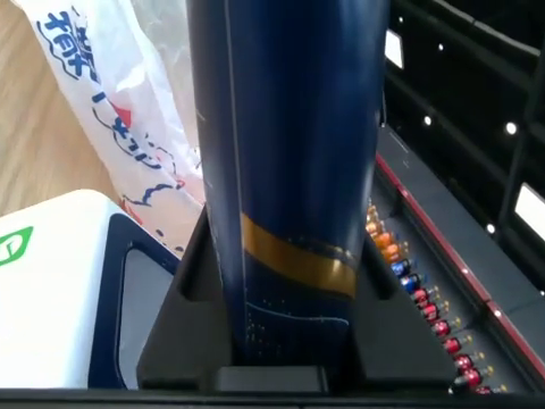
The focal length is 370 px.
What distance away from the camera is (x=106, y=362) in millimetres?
101

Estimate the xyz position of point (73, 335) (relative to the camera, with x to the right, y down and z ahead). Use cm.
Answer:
(-5.4, 3.6, 9.6)

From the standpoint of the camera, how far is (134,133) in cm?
21.2

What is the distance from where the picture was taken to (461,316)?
169.8cm

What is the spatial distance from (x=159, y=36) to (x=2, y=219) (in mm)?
316

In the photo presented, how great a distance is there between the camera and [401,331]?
0.073 m

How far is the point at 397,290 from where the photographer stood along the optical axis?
0.082 m

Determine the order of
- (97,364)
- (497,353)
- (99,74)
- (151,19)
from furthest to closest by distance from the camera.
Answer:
(497,353)
(151,19)
(99,74)
(97,364)

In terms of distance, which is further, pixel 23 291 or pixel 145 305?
pixel 145 305

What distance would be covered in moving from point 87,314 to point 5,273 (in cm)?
3.5

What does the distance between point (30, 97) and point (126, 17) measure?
0.081 metres

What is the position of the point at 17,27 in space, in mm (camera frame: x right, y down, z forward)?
(-176, -122, 240)

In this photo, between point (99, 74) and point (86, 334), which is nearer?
point (86, 334)

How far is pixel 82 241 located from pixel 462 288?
6.310ft

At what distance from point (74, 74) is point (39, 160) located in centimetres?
5.3

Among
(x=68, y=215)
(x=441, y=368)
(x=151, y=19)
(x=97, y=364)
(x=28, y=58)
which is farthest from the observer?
(x=151, y=19)

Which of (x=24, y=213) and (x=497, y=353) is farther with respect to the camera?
(x=497, y=353)

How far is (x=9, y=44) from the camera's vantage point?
0.731 feet

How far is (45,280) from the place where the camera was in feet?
0.355

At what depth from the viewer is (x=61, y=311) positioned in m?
0.101

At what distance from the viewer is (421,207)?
79.08 inches

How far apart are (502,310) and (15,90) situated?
1.904m

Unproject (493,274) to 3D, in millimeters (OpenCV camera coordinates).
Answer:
(1014, 322, 1770)
